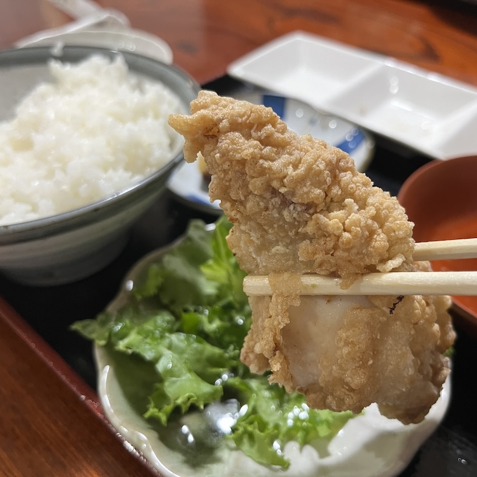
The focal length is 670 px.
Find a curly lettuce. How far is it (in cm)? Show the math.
Pixel: (205, 346)
Opposite edges: (144, 272), (287, 465)
Size in pixels = sqrt((287 - 144)**2 + (465 - 272)**2) = 240 px
Real size ~ 7.5 cm
Distance = focal length * real size / size in pixels = 670 * 7.5 / 240 = 20.9 cm
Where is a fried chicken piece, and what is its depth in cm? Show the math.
Pixel: (322, 238)
Opposite edges: (207, 90), (413, 422)
Size in pixels = sqrt((413 - 207)**2 + (422 - 90)**2) = 391 px
Real size ~ 9.5 cm
Distance = focal length * real size / size in pixels = 670 * 9.5 / 391 = 16.3 cm
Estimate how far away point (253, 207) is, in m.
0.158
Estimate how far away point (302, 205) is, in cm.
15.8
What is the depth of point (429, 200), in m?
0.245
